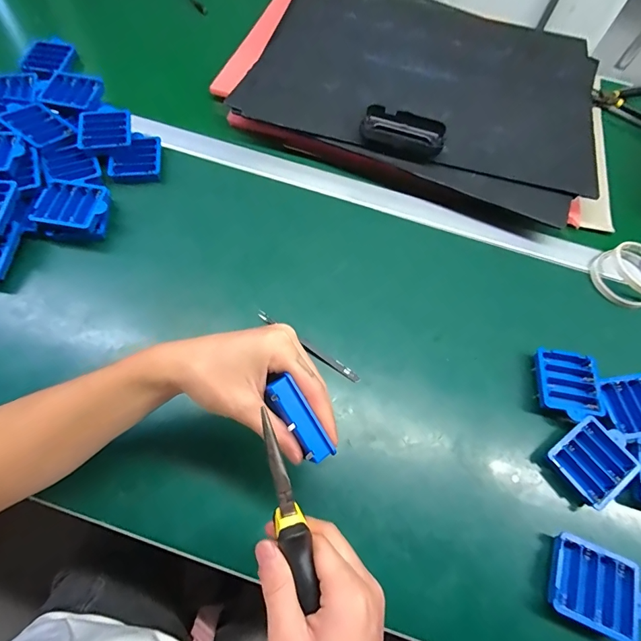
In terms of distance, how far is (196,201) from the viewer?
1.707 feet

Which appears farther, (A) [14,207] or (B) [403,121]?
(B) [403,121]

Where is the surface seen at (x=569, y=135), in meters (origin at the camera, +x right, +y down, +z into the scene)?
(0.347, -0.257, 0.549)

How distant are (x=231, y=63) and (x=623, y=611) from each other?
0.806 metres

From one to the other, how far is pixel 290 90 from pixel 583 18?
779mm

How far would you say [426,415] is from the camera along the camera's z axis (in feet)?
1.393

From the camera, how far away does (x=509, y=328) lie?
468mm

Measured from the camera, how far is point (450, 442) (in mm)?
411

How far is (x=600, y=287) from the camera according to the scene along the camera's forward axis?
500 mm

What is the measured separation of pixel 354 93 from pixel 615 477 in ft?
1.832

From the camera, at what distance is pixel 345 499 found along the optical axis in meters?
0.379

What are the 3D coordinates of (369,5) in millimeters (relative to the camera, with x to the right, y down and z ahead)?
(81, -524, 655)

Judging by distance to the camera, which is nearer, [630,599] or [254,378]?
[254,378]

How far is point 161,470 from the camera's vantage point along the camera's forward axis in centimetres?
36.6

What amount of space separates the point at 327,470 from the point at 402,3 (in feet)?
2.441

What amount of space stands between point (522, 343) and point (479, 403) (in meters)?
0.093

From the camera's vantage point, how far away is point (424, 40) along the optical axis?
2.027ft

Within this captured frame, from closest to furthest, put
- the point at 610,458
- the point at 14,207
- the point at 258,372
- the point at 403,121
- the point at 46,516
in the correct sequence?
1. the point at 258,372
2. the point at 610,458
3. the point at 14,207
4. the point at 403,121
5. the point at 46,516

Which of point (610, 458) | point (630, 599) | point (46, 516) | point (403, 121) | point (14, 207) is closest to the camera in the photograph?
point (630, 599)

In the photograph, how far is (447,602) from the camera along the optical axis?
346 millimetres

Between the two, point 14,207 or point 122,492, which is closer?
point 122,492

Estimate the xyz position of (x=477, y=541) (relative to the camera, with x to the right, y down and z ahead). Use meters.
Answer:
(0.148, 0.209, 0.372)

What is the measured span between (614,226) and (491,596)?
18.95 inches
